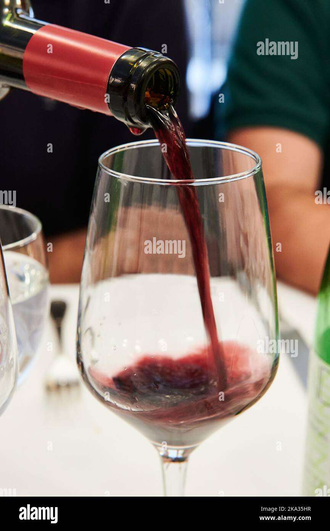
the wine glass at (167, 301) broader than 50 millimeters
(yes/no)
Answer: yes
Camera distance of the wine glass at (167, 301), in mm?
Answer: roughly 424 millimeters
Can you estimate how long the glass rim at (182, 181) is, in mm?
Answer: roughly 77 millimeters
